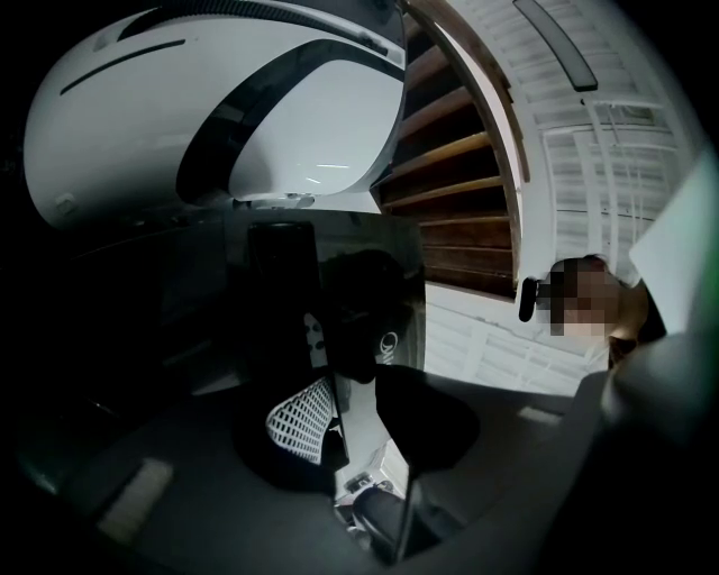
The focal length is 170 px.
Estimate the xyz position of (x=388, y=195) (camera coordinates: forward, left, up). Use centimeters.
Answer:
(160.5, -34.0, 92.8)

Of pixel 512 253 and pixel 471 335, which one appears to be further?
pixel 471 335

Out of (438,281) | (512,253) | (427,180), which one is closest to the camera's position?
(512,253)

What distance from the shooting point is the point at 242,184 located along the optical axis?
265 mm

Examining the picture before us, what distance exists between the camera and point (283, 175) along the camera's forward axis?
0.291 metres

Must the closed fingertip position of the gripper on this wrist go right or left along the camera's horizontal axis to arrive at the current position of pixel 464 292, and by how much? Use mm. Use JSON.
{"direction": "right", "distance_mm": 1108}

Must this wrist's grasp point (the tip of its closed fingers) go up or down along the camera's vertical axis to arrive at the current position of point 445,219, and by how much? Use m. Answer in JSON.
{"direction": "up", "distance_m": 0.626}

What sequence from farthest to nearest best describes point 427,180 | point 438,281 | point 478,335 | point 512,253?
point 438,281 → point 478,335 → point 427,180 → point 512,253

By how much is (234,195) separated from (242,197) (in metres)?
0.025

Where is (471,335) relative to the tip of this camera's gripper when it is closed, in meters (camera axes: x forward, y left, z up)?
(1.465, -1.235, -0.471)

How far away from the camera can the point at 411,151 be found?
105.9 cm

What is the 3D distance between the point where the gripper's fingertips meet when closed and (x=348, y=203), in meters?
1.755

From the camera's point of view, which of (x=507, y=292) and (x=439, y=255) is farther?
(x=439, y=255)

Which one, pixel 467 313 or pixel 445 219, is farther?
pixel 467 313

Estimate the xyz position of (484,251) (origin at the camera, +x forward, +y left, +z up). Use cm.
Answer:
(130.3, -117.1, 32.0)

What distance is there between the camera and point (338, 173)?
13.67 inches

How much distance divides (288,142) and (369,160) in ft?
0.593

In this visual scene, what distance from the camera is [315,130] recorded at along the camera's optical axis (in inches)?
9.33

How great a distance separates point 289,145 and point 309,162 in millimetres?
57

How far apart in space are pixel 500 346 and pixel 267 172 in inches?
90.99

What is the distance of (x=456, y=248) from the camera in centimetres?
151.0

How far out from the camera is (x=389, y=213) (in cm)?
180.8

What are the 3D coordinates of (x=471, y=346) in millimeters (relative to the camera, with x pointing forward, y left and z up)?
(1600, -1278, -663)

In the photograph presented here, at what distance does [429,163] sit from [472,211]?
1.618 feet

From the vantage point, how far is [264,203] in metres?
0.858

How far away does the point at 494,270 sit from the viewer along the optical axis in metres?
1.248

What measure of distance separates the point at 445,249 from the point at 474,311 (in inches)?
27.89
